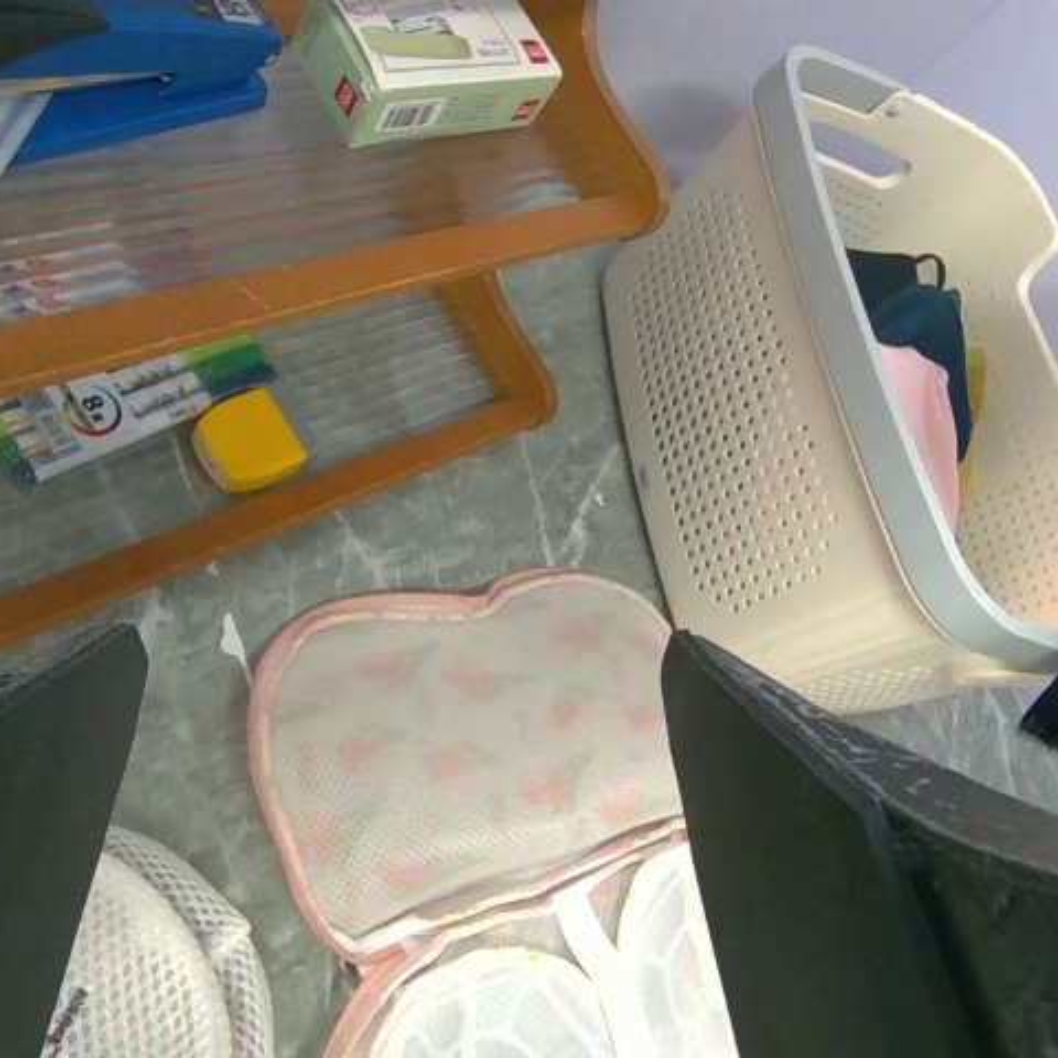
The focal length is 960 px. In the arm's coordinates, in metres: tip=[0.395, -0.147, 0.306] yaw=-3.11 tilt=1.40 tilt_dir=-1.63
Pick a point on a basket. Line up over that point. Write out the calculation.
Basket: at (821, 574)
Where the gripper would land: (80, 885)
Gap right in the image ~ 0.312 m
Gap up in the image ~ 0.157 m
Image right, in the arm's axes = (cos(yaw), sin(yaw)) = (cos(-3.11), sin(-3.11)) = (-1.000, -0.032)
Image up, in the arm's axes = (-sin(yaw), cos(yaw)) = (0.032, -1.000)
Move = gap right * image right + gap up * image up = 0.312 * (-1.000, -0.032) + 0.157 * (0.032, -1.000) = (-0.307, -0.167) m
Target = tip + move = (0.395, -0.147) + (-0.307, -0.167) = (0.088, -0.314) m
Length of the move = sqrt((-0.307)**2 + (-0.167)**2) = 0.349 m
Lined up already (within 0.02 m)? 0.349 >= 0.02, so no
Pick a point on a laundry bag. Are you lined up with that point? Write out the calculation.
Laundry bag: at (463, 770)
Where the gripper would land: (80, 885)
Gap right in the image ~ 0.162 m
Gap up in the image ~ 0.062 m
Image right, in the arm's axes = (cos(yaw), sin(yaw)) = (cos(-3.11), sin(-3.11)) = (-1.000, -0.032)
Image up, in the arm's axes = (-sin(yaw), cos(yaw)) = (0.032, -1.000)
Move = gap right * image right + gap up * image up = 0.162 * (-1.000, -0.032) + 0.062 * (0.032, -1.000) = (-0.160, -0.067) m
Target = tip + move = (0.395, -0.147) + (-0.160, -0.067) = (0.235, -0.214) m
Length of the move = sqrt((-0.160)**2 + (-0.067)**2) = 0.173 m
Lined up (within 0.02 m)? 0.173 >= 0.02, so no
